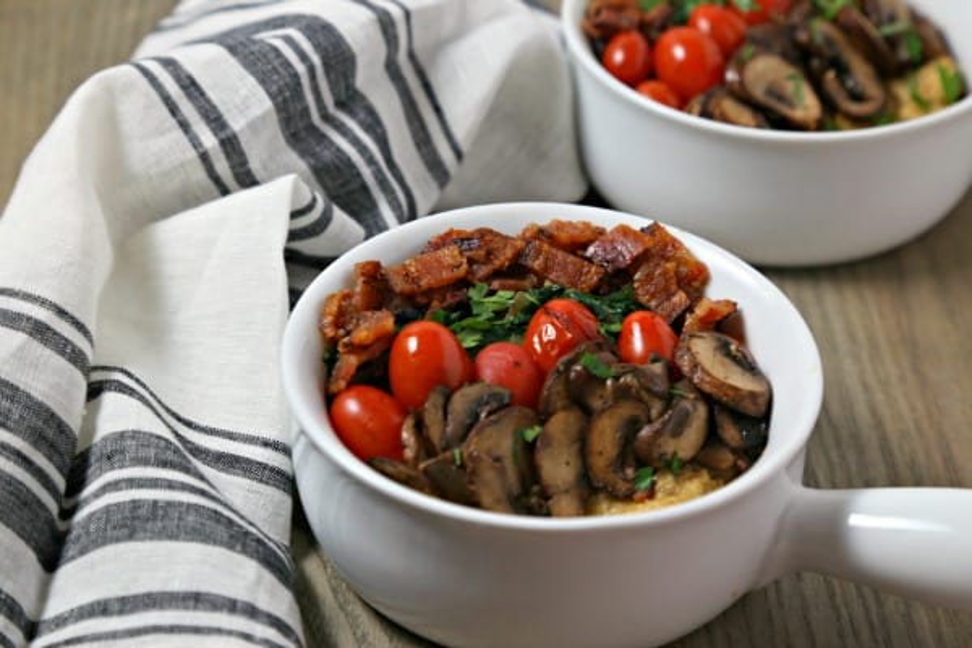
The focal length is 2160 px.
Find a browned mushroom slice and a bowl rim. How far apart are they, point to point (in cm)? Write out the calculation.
Browned mushroom slice: at (562, 462), depth ≈ 54.9 cm
Bowl rim: at (524, 522), depth ≈ 51.4 cm
Difference in the image plane ≈ 1.6 cm
Depth difference = 54.9 - 51.4 = 3.5 cm
Total distance = sqrt(difference in the image plane^2 + depth difference^2) = sqrt(1.6^2 + 3.5^2) = 3.8 cm
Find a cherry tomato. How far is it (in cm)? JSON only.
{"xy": [426, 362], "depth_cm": 56.9}
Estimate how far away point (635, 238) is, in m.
0.614
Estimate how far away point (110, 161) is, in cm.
66.9
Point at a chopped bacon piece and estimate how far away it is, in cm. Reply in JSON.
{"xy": [481, 250], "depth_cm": 61.4}
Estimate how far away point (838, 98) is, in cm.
72.3
